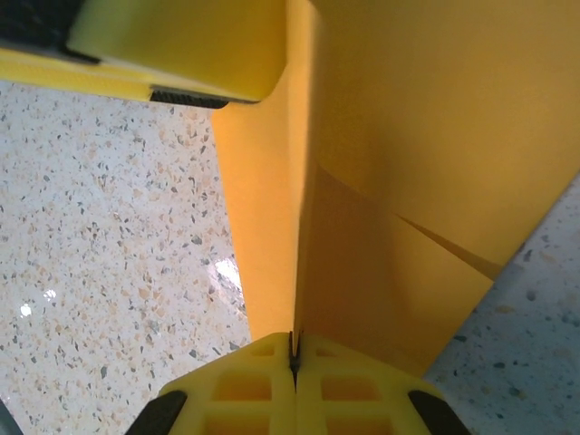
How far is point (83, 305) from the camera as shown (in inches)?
5.86

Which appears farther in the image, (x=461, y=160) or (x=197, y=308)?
(x=197, y=308)

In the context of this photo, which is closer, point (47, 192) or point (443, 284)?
point (443, 284)

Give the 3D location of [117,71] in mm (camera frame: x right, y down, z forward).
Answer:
(-21, -18, 43)

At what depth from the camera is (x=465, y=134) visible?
0.279 ft

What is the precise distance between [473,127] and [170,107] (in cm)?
10.0

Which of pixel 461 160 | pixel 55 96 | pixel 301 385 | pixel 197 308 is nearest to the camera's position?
pixel 301 385

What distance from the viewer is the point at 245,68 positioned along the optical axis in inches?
2.26

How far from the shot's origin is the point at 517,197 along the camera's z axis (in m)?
0.081

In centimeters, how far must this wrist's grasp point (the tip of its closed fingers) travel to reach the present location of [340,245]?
3.1

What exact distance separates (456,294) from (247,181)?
0.069 m

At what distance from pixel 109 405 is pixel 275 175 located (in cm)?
11.7

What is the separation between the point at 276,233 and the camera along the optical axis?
0.361 ft

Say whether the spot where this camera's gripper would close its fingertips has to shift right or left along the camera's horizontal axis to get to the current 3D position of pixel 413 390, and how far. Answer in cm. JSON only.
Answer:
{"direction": "right", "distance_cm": 2.0}

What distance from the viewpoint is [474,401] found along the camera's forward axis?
0.086m

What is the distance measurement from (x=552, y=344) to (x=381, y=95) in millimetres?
72

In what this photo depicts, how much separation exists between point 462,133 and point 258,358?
71 millimetres

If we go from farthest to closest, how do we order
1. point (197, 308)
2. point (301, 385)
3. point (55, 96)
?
point (55, 96), point (197, 308), point (301, 385)

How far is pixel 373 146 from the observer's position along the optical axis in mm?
95

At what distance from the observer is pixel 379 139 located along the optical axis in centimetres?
9.4

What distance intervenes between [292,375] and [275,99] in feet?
0.258

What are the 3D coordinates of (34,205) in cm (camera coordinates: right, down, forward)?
(-12.0, -0.7, 16.4)

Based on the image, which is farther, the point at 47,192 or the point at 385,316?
the point at 47,192

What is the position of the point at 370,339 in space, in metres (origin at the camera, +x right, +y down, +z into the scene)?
(0.022, 0.032, 0.097)

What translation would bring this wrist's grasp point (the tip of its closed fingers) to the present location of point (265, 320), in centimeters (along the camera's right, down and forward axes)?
(-1.0, -0.3, 1.8)

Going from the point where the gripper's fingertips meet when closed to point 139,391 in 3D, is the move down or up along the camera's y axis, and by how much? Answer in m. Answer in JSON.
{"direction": "down", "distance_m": 0.031}

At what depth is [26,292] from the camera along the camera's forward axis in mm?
166
